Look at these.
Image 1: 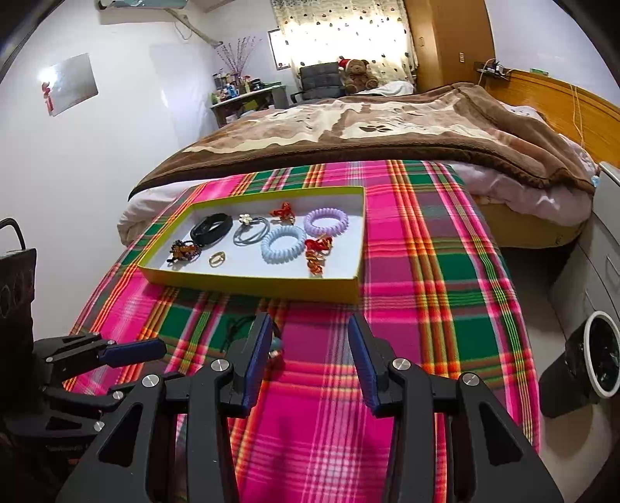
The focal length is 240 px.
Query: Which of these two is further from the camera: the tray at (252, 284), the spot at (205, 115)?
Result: The spot at (205, 115)
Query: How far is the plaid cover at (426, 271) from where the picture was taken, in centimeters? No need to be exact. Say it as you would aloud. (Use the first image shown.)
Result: Twenty-one centimetres
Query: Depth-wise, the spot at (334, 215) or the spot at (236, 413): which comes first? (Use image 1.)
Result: The spot at (236, 413)
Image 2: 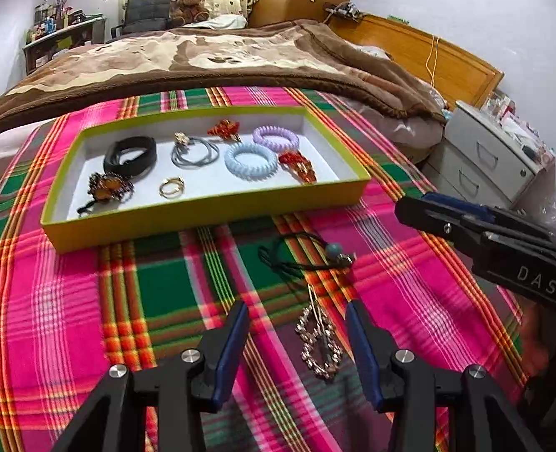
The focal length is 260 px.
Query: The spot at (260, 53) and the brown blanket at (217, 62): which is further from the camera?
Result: The spot at (260, 53)
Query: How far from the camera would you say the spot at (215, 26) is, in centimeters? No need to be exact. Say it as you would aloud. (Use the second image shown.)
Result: One hundred sixty-seven centimetres
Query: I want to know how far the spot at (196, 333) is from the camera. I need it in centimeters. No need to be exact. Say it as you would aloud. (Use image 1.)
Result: Twenty-one centimetres
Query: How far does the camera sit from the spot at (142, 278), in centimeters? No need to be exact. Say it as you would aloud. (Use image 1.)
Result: Twenty-nine centimetres
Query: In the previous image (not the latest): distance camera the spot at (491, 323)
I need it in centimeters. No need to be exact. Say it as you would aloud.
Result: Fifteen centimetres
